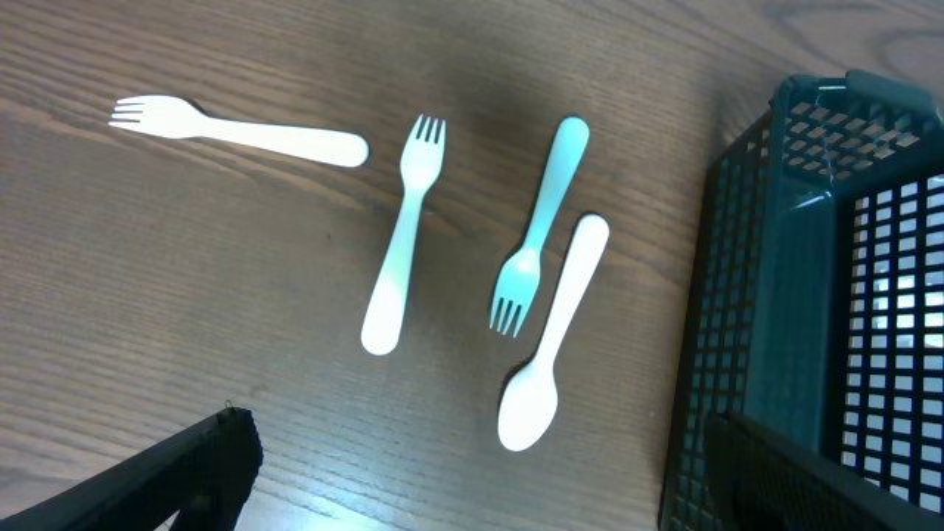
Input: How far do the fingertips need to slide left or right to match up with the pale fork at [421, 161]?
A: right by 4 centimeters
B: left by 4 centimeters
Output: B: left by 4 centimeters
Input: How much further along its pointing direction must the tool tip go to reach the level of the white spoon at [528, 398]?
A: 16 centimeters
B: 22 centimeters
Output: A: 16 centimeters
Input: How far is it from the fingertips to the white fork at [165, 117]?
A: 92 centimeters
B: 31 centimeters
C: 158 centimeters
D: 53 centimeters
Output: B: 31 centimeters
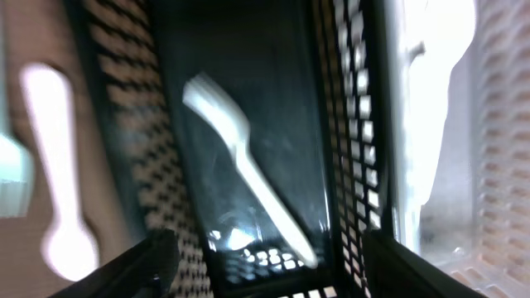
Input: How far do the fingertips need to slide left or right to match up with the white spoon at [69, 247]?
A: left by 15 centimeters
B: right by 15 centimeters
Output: A: left by 15 centimeters
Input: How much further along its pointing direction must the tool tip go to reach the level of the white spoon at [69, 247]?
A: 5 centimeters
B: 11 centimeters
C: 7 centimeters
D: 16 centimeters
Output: C: 7 centimeters
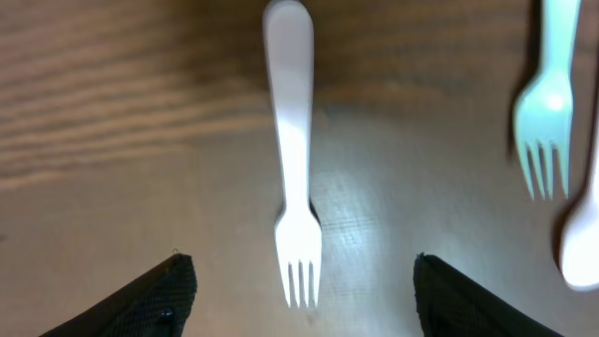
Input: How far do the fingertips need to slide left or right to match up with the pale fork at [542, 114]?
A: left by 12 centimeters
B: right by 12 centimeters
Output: B: right by 12 centimeters
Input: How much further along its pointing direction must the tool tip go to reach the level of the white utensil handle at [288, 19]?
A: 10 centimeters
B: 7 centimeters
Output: A: 10 centimeters
